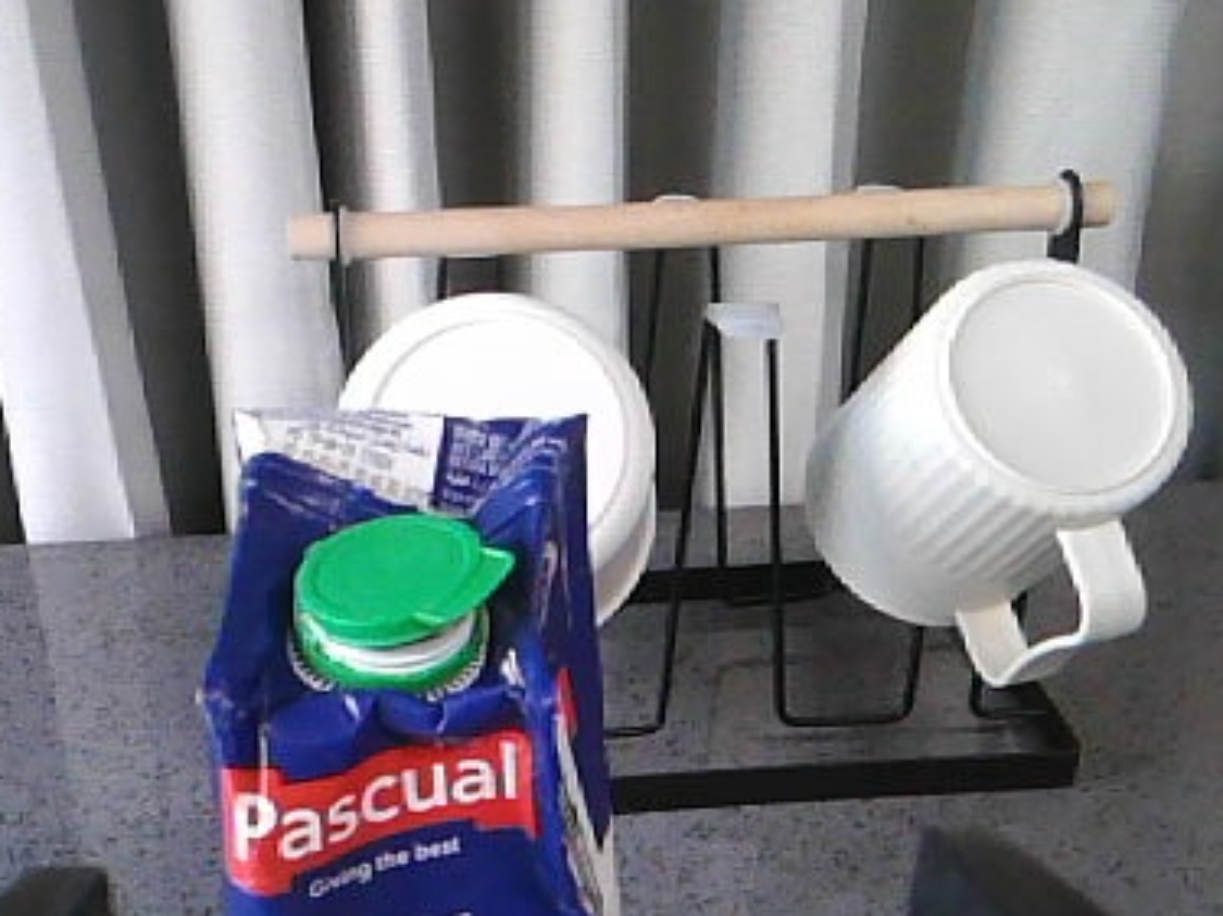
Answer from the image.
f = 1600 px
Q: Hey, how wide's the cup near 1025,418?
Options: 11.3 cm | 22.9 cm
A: 11.3 cm
